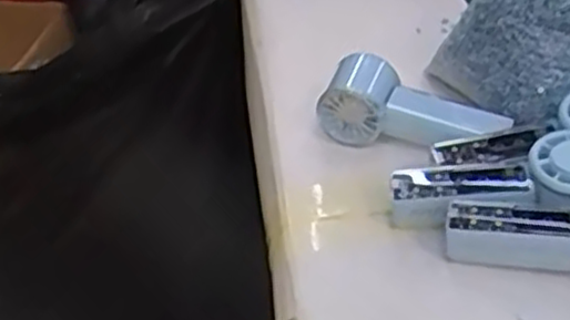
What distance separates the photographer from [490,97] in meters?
0.632

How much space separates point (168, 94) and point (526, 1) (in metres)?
0.569

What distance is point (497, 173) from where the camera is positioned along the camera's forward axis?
1.819ft

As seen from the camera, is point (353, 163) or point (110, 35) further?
point (110, 35)

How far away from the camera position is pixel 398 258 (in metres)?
0.549

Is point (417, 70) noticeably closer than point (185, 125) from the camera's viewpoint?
Yes

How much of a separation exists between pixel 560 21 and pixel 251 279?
0.638m

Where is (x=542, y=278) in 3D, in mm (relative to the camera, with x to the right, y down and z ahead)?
(167, 77, 524)

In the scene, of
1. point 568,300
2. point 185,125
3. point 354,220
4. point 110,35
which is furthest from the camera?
point 185,125

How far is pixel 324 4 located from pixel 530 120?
1.000 feet

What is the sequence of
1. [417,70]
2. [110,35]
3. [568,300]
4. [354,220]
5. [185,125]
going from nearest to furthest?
[568,300]
[354,220]
[417,70]
[110,35]
[185,125]

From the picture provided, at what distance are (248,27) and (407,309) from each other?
15.46 inches

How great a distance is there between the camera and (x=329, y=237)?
562 millimetres

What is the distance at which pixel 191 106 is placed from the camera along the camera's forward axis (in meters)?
1.059

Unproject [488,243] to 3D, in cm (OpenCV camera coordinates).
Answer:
(13.3, 5.4, 52.8)

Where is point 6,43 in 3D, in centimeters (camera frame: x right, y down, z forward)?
(-51.0, -21.3, 148.0)

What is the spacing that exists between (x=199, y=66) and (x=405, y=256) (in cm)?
56.7

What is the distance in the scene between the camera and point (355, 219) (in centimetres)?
57.7

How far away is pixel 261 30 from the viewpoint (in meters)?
0.784

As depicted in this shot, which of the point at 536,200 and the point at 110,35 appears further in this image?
the point at 110,35

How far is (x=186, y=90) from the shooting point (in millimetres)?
1053

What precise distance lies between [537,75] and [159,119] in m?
0.574

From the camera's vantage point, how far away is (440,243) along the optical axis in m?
0.550
